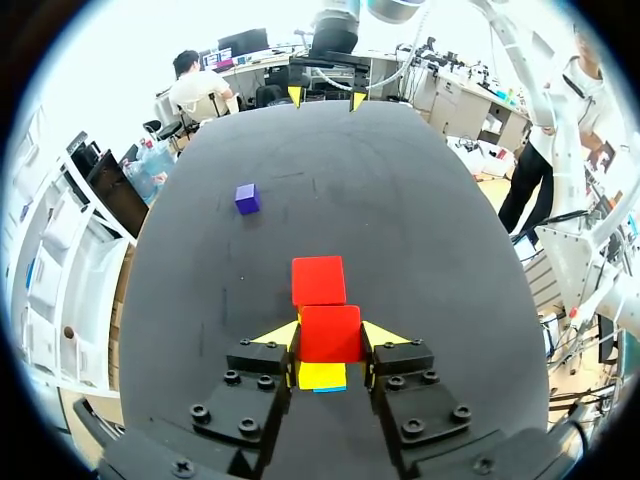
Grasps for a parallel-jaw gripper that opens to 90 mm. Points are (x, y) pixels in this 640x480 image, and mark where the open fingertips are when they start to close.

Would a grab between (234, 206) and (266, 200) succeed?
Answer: Yes

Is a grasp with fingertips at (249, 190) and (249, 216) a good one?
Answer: Yes

